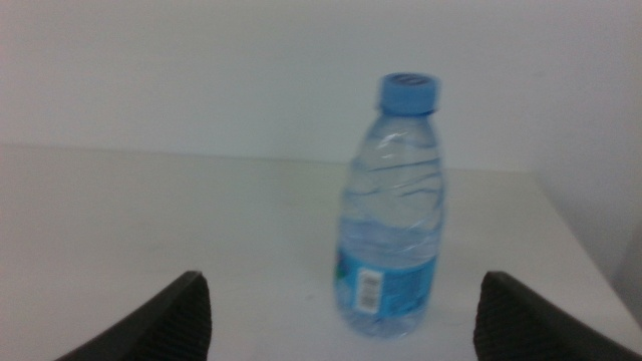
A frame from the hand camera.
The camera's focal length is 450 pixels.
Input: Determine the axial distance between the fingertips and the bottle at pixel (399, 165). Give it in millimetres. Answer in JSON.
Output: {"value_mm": 140}
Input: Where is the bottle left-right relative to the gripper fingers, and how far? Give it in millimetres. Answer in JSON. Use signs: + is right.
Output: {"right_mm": 38}
